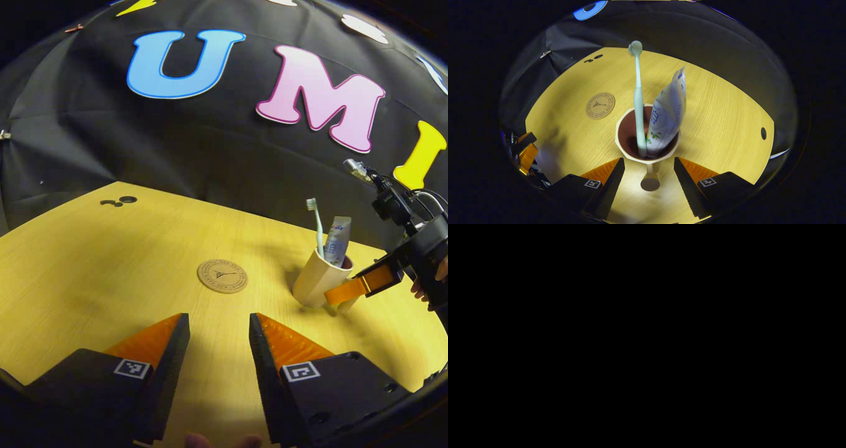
The Euclidean distance from point (693, 139) to the coaster at (600, 105) measures 25.1 cm.
Measured point to point, point (725, 108) and point (703, 63) are 21.5 cm apart.
In the depth comparison of point (725, 108) and point (703, 63), the closer one is point (725, 108).
Point (693, 139) is at a depth of 19.1 cm.
From the camera's viewpoint, the farther of point (697, 58) and point (615, 109) is point (697, 58).
The depth of the coaster at (600, 105) is 25.0 cm.
Checking point (624, 106) against point (711, 150), the farther from the camera turns out to be point (624, 106).
distance from point (624, 106) to point (697, 58) is roughly 33.3 cm
